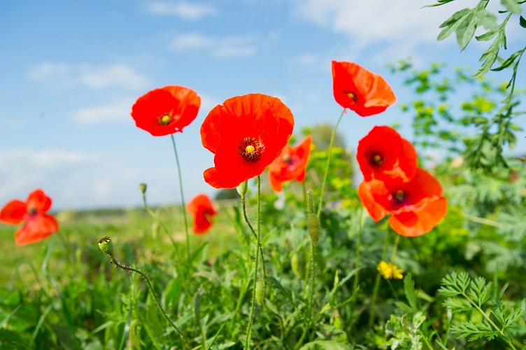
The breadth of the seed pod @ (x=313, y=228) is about 0.3 in.
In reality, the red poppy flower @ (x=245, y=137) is 2.7 in wide.
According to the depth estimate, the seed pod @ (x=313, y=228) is 17.3 in from the camera.
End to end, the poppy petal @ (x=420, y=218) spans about 1.9 in.
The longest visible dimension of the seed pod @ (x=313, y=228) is 0.8 in.
